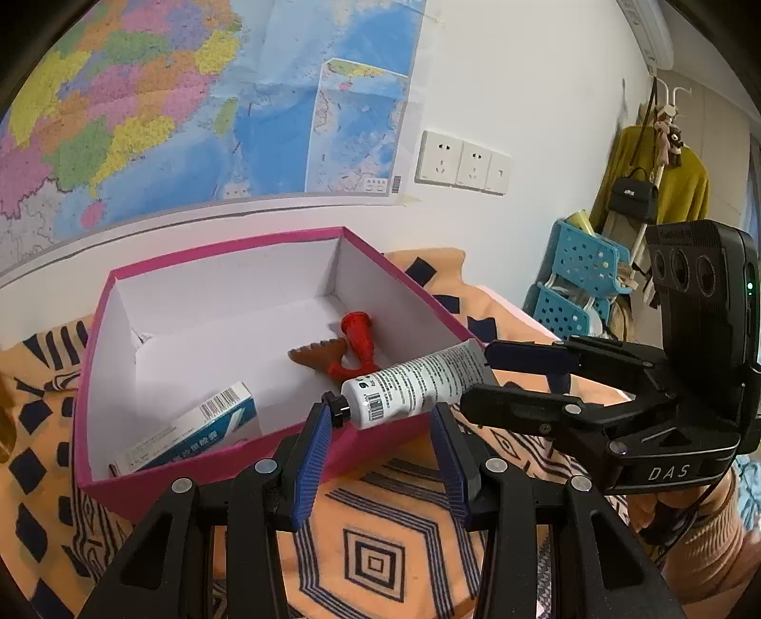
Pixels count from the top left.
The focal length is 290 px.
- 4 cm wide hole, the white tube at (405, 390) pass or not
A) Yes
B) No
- A) Yes
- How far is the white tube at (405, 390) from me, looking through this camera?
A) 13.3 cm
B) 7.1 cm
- A) 13.3 cm
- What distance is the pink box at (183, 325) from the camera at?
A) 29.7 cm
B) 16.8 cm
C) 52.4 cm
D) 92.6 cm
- A) 29.7 cm
